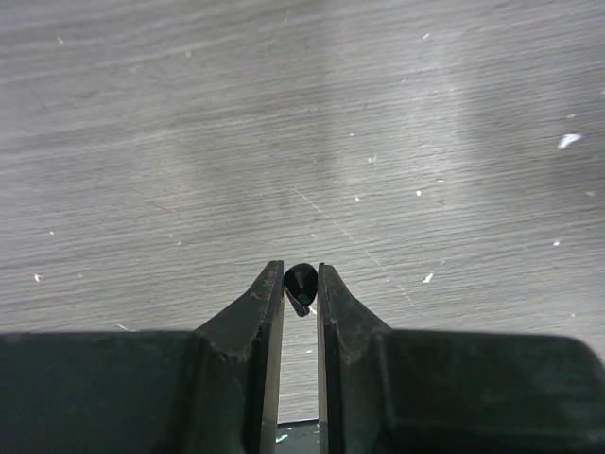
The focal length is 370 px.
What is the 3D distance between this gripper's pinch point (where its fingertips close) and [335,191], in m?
0.069

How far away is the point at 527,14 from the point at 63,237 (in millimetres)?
266

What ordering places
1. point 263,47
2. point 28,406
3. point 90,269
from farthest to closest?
1. point 90,269
2. point 263,47
3. point 28,406

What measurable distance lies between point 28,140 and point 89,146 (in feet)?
0.099

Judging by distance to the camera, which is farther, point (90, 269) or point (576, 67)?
point (90, 269)

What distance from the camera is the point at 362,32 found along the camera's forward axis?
0.562 ft

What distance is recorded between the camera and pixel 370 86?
0.594 ft

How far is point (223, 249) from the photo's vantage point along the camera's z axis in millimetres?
216

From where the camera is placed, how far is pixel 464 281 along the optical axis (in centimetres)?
23.1

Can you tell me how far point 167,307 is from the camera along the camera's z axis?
0.233 m

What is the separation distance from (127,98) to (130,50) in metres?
0.022

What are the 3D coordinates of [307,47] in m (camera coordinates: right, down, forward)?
(0.002, -0.085, 0.173)

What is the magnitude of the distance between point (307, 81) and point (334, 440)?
156 mm

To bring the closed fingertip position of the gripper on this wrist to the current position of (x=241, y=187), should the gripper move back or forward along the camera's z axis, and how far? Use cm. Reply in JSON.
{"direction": "forward", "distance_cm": 5.2}

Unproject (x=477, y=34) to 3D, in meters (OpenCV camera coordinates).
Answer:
(0.083, -0.092, 0.173)

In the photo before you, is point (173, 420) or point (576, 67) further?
point (576, 67)

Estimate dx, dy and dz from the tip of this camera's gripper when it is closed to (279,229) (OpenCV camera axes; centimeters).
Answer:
(-1.1, -1.7, 6.3)

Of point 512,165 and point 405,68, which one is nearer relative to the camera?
point 405,68

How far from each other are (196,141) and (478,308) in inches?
7.94

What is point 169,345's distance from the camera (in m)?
0.034

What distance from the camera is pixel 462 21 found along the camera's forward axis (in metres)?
0.170

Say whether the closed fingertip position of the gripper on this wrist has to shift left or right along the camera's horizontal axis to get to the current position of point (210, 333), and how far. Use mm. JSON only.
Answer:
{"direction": "left", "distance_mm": 17}

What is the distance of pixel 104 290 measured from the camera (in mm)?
226

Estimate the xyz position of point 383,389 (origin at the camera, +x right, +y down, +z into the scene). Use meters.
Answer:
(0.009, 0.017, 0.039)

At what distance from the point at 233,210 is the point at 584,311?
0.238m

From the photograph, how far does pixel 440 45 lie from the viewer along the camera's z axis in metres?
0.174

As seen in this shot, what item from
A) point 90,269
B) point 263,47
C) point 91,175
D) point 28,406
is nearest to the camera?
point 28,406
